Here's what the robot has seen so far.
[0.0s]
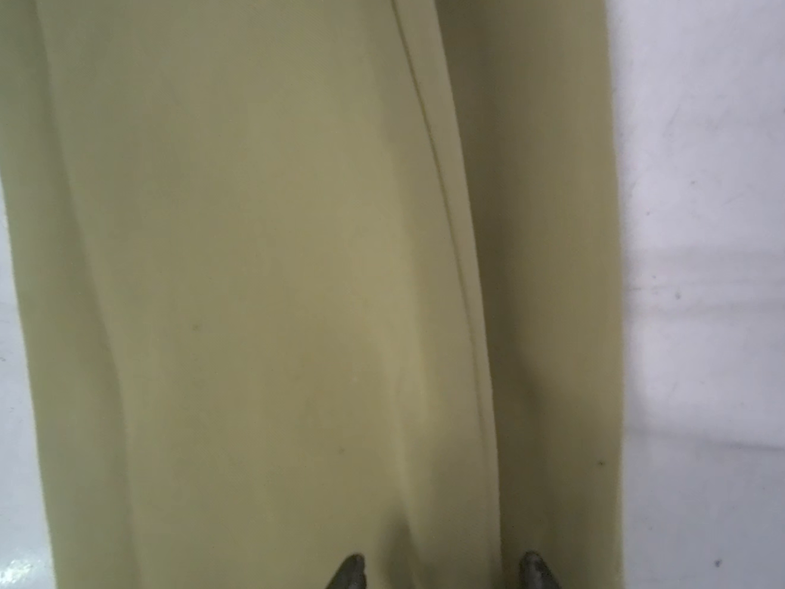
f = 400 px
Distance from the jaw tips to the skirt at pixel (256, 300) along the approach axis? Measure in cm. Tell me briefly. Approximately 5.2 centimeters.
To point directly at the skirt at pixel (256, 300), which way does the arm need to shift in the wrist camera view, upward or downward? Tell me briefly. Looks like up.
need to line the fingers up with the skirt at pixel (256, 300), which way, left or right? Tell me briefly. Left, that's it.
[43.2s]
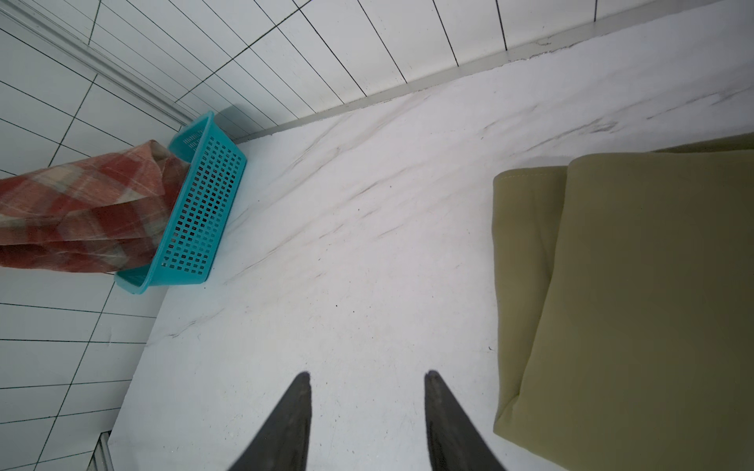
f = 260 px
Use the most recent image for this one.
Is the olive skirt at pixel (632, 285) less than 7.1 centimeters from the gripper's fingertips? no
